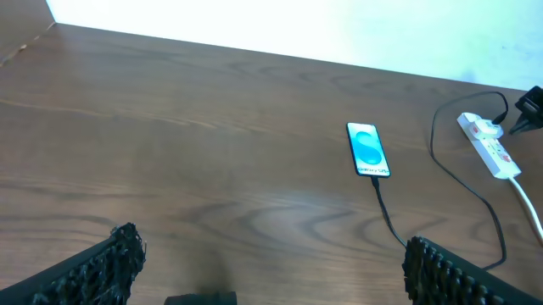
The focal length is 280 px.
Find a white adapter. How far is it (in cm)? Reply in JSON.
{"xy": [484, 132], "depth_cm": 67.3}
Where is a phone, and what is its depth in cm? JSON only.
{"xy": [366, 147], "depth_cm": 62.6}
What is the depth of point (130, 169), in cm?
50.7
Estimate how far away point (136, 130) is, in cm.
56.7
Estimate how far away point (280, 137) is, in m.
0.617
